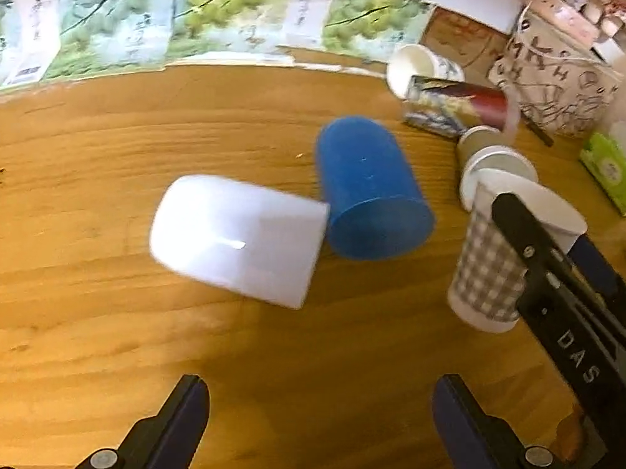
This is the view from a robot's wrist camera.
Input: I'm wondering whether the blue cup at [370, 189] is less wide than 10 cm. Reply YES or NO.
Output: YES
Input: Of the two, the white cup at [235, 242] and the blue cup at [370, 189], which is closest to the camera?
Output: Comparing the white cup at [235, 242] and the blue cup at [370, 189], the smaller distance from the camera belongs to the white cup.
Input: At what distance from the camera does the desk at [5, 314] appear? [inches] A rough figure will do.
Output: The camera sees the desk at [5, 314] at a depth of 7 in.
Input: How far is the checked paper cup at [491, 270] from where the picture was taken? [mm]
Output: Looking through the camera, the checked paper cup at [491, 270] is about 191 mm away.
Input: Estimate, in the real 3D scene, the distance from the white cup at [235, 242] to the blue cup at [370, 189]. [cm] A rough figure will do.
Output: distance from the white cup at [235, 242] to the blue cup at [370, 189] is roughly 9 cm
